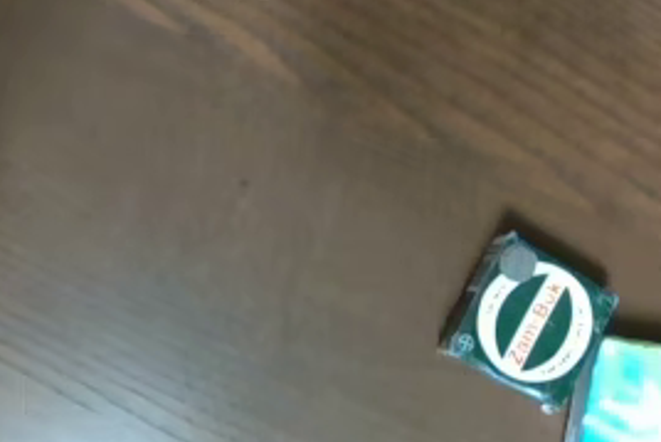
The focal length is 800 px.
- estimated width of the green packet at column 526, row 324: 66 mm
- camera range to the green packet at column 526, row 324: 377 mm
